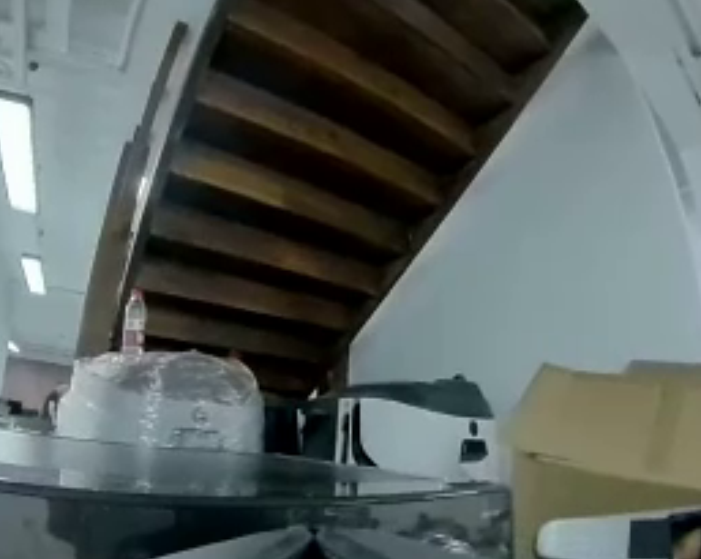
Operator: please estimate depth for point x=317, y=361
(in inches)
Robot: 92.0 in.
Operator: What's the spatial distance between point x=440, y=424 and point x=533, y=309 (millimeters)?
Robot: 631 mm.
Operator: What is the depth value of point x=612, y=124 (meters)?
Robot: 1.448 m.
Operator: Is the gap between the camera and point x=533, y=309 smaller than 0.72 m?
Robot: No.
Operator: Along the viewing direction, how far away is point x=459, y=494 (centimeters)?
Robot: 27.4 cm.
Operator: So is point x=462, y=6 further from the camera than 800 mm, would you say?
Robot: Yes.
